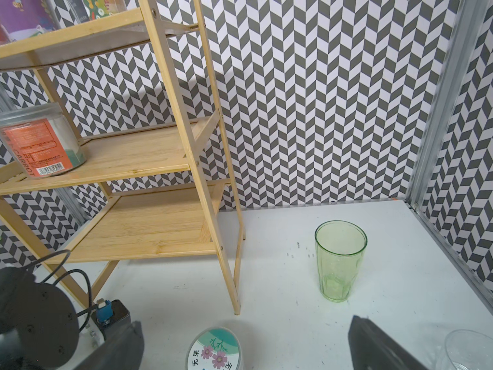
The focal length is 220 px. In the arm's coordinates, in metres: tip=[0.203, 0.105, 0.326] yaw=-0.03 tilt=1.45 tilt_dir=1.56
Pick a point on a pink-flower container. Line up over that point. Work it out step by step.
Pink-flower container: at (214, 362)
Spot straight below the gripper: below the picture
Offset right in the picture ≈ -0.067 m
Offset up in the picture ≈ 0.085 m
Picture right, in the arm's axes = (cos(yaw), sin(yaw)) = (cos(-0.03), sin(-0.03)) = (1.000, -0.030)
Picture up, in the arm's axes = (-sin(yaw), cos(yaw)) = (0.030, 1.000)
Move = offset right × picture right + offset up × picture up = -0.067 × (1.000, -0.030) + 0.085 × (0.030, 1.000) = (-0.064, 0.087) m
New position = tip + move = (0.203, 0.105) + (-0.064, 0.087) = (0.139, 0.192) m
Length of the move = √((-0.064)² + 0.087²) = 0.108 m
Lined up already (within 0.02 m)? 0.108 ≥ 0.02, so no
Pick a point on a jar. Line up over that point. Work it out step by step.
Jar: at (38, 145)
Spot straight below the gripper: below the picture
Offset right in the picture ≈ -0.273 m
Offset up in the picture ≈ 0.244 m
Picture right, in the arm's axes = (cos(yaw), sin(yaw)) = (cos(-0.03), sin(-0.03)) = (1.000, -0.030)
Picture up, in the arm's axes = (-sin(yaw), cos(yaw)) = (0.030, 1.000)
Move = offset right × picture right + offset up × picture up = -0.273 × (1.000, -0.030) + 0.244 × (0.030, 1.000) = (-0.266, 0.252) m
New position = tip + move = (0.203, 0.105) + (-0.266, 0.252) = (-0.063, 0.357) m
Length of the move = √((-0.266)² + 0.252²) = 0.366 m
Lined up already (within 0.02 m)? 0.366 ≥ 0.02, so no
